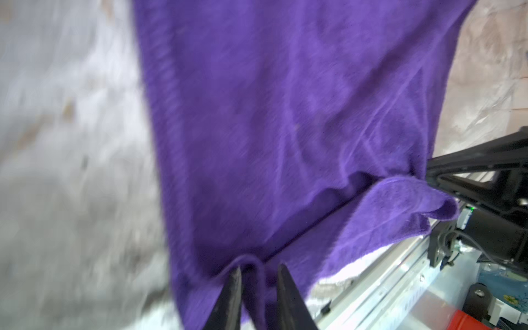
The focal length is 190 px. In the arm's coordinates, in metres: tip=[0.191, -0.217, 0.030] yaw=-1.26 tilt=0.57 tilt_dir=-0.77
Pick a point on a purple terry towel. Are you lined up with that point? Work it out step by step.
Purple terry towel: at (296, 92)
Spot straight below the gripper: (252, 271)
Offset right in the picture: about 0.028 m
Offset up in the picture: about 0.087 m
Picture right, in the arm's axes = (cos(yaw), sin(yaw)) = (cos(-1.26), sin(-1.26)) = (0.306, -0.952)
Picture up, in the arm's axes = (-sin(yaw), cos(yaw)) = (0.952, 0.306)
Move = offset right * picture right + offset up * picture up = 0.028 * (0.306, -0.952) + 0.087 * (0.952, 0.306) = (0.091, 0.000) m
Goal = tip + move = (0.191, -0.217) + (0.091, 0.000) = (0.282, -0.217) m
Distance to move = sqrt(0.091^2 + 0.000^2) = 0.091 m
Lined up (within 0.02 m)? 0.091 >= 0.02, so no
